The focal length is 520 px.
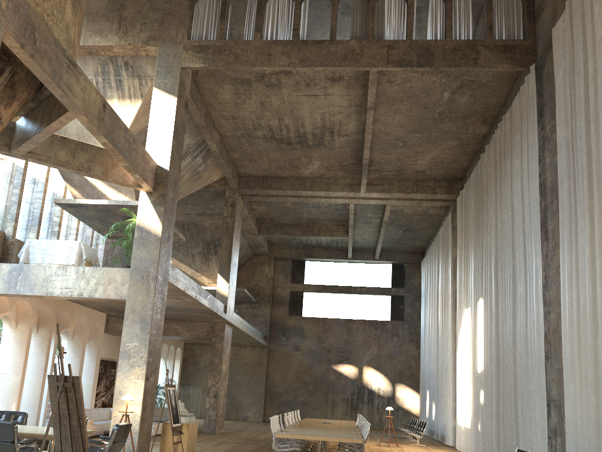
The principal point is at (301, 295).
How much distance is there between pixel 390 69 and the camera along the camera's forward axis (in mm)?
11619

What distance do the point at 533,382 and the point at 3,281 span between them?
11.7 meters

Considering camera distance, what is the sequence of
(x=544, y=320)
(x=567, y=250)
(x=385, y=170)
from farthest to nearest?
(x=385, y=170)
(x=544, y=320)
(x=567, y=250)

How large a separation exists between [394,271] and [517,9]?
16636 mm

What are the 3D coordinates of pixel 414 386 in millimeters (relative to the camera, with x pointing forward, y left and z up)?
(26484, -5831, -4661)

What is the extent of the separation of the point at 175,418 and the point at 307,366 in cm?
1661

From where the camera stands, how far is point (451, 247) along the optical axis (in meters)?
19.2

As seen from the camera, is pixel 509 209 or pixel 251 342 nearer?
pixel 509 209

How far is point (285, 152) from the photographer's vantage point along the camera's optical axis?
56.4 ft

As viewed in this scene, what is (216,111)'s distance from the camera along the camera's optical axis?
14924 millimetres

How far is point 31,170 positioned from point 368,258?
36538mm

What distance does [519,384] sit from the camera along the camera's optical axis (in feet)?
35.7

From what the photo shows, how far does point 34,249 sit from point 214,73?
623 centimetres

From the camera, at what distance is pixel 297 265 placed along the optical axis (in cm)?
2823

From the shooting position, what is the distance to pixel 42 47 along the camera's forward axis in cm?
719

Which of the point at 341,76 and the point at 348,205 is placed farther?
the point at 348,205

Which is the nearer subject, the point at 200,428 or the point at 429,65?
the point at 429,65

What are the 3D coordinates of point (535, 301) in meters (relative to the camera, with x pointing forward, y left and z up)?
(10.25, -4.65, -0.11)

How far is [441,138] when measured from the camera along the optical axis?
1562 centimetres

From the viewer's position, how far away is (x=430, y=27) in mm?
12102

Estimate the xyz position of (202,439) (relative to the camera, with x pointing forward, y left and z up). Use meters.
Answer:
(15.61, 2.98, -4.33)

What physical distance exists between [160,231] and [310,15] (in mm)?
10103

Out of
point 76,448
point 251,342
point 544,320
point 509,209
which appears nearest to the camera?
point 76,448
